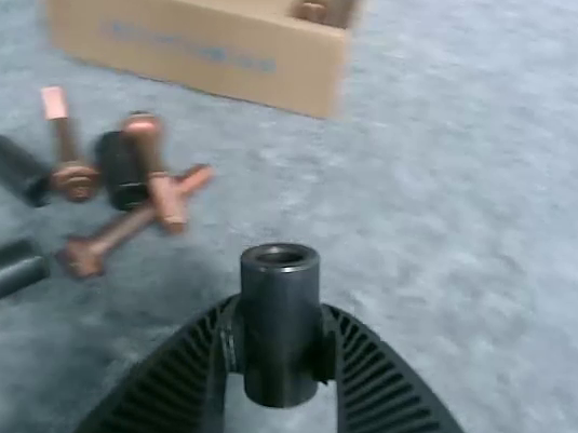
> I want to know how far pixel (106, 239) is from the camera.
~0.196 m
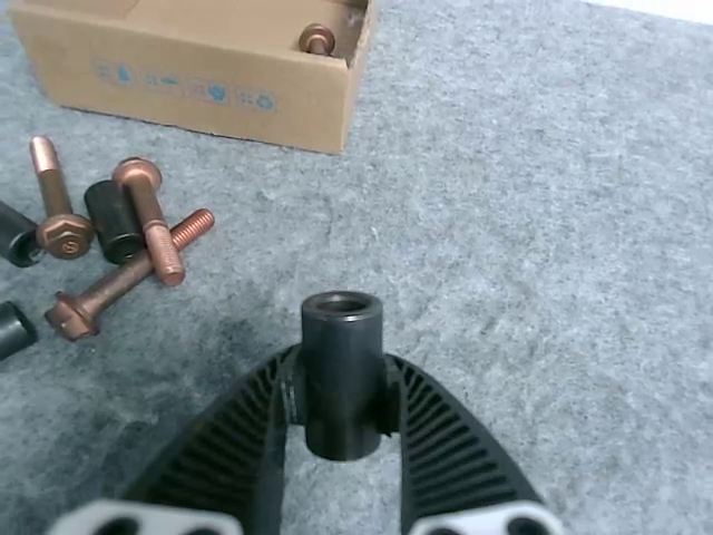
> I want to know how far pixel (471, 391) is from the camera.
~0.188 m
